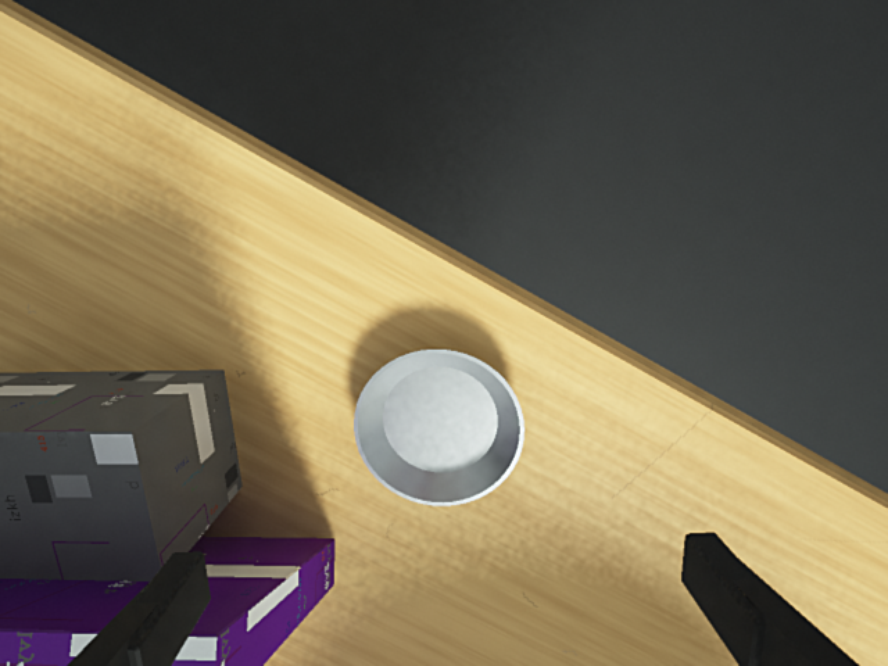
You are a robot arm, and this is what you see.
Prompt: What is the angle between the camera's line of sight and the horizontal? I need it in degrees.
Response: About 75°.

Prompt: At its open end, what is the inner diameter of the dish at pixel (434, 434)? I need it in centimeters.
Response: About 5.9 centimetres.

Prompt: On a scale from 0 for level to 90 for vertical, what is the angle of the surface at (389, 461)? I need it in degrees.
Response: About 47°.

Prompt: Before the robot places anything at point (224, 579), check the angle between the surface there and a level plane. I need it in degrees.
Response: About 65°.

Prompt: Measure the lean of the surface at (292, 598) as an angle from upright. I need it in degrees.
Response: About 0°.

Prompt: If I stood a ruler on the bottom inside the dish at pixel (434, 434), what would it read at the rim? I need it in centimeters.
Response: About 0.8 centimetres.

